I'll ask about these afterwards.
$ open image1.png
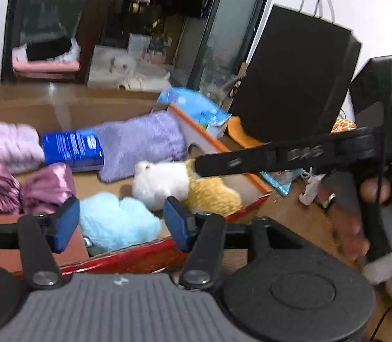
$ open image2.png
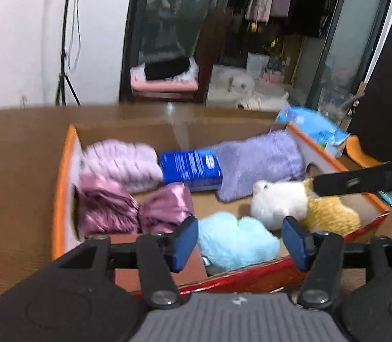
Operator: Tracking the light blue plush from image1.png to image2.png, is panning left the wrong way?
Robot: Yes.
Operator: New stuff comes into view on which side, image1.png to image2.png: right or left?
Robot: Left.
